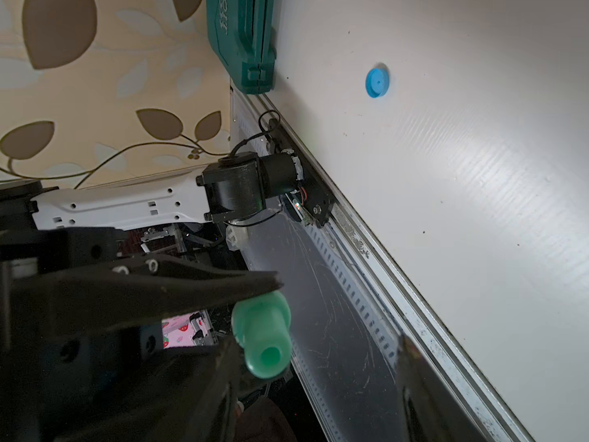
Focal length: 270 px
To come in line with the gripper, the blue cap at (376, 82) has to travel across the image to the left.
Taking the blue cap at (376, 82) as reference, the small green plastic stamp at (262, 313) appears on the left side in the photo.
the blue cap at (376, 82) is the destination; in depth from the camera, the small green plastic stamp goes farther
